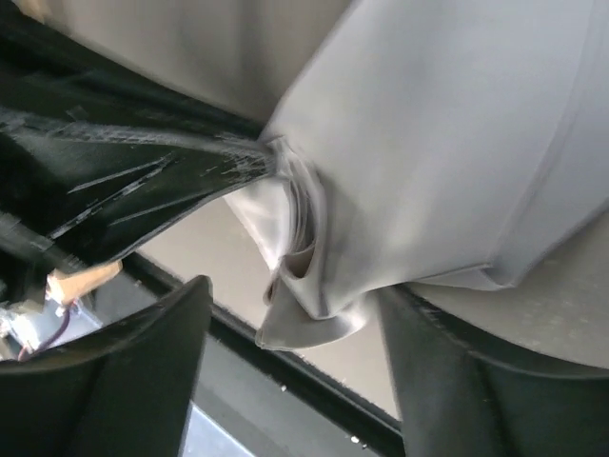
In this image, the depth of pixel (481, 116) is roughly 3.9 inches.
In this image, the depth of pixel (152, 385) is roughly 3.4 inches.
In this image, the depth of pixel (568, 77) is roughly 3.4 inches.
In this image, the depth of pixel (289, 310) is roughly 5.8 inches.
